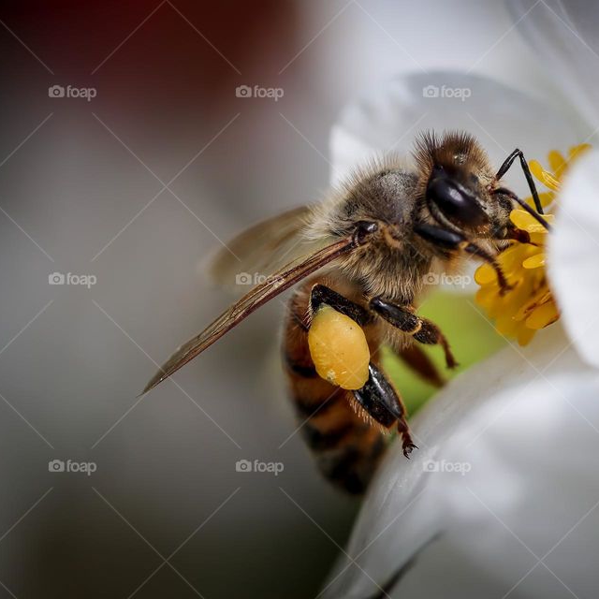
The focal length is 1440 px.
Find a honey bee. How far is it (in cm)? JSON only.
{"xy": [370, 286], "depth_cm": 5.0}
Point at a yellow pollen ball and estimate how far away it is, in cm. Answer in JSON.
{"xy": [339, 348], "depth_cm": 4.8}
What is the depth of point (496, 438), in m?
0.046
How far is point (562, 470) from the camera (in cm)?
4.6
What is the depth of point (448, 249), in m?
0.048
